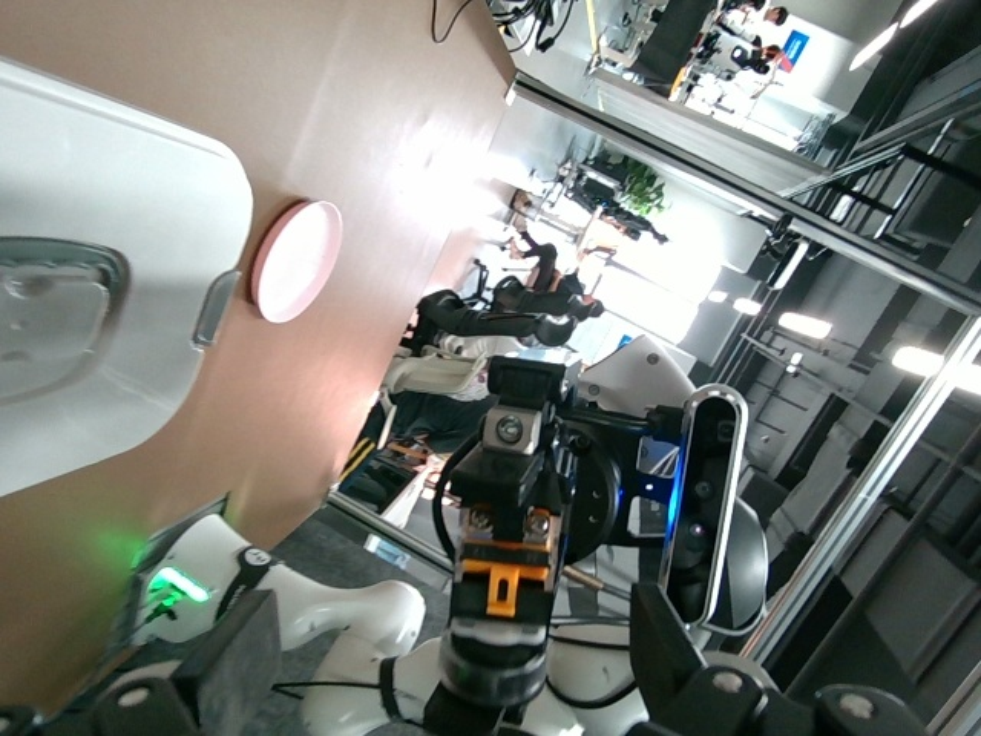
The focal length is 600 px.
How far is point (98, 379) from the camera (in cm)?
38.5
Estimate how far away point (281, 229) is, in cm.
77.6
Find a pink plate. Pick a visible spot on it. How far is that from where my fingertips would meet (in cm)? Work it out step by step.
Where the fingertips would meet: pixel (458, 598), depth ~ 16.4 cm
Pink plate: pixel (301, 244), depth ~ 84.3 cm
Forward = object depth - fingertip depth = 84.3 - 16.4 = 67.9 cm
Right of the fingertips ~ -26.6 cm
Down from the fingertips ~ -24.7 cm
Distance = sqrt(forward**2 + right**2 + down**2) = sqrt(67.9**2 + (-26.6)**2 + (-24.7)**2) = 77.0 cm
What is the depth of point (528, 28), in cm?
137.7
